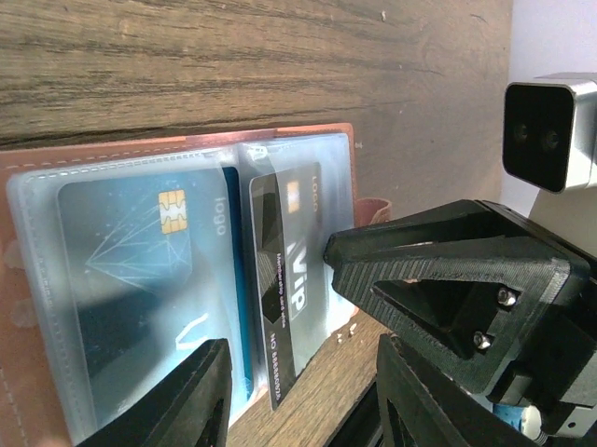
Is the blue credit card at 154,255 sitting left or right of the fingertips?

left

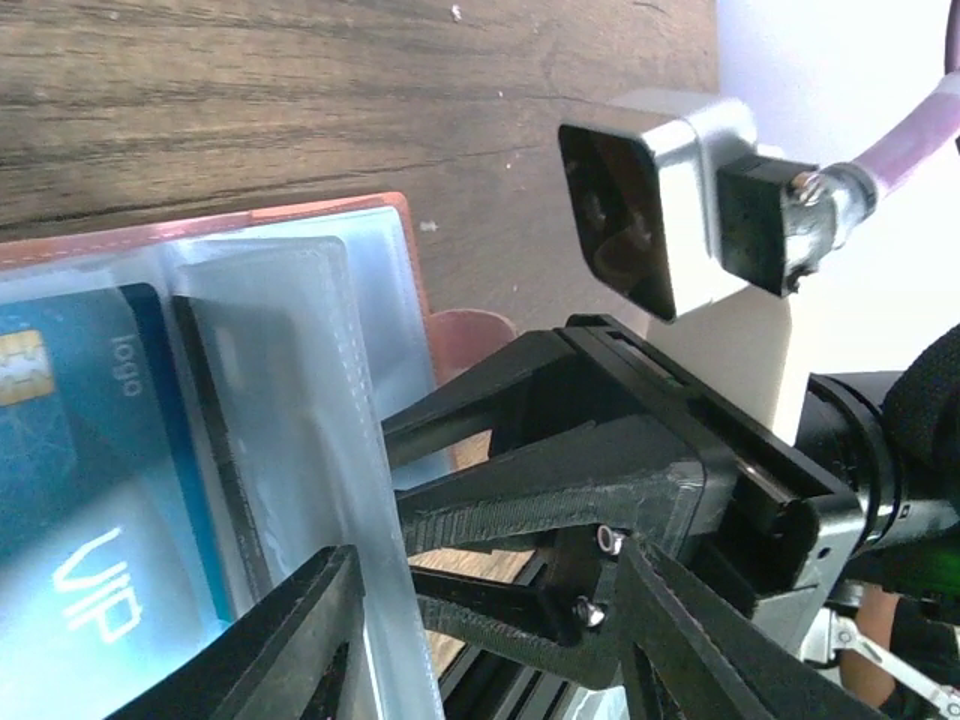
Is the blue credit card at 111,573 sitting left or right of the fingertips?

left

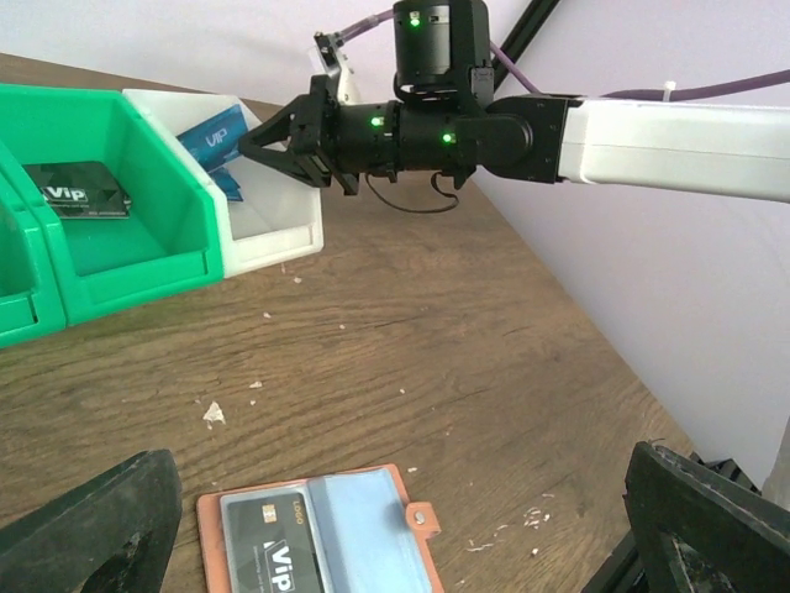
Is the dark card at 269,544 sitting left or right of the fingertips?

left

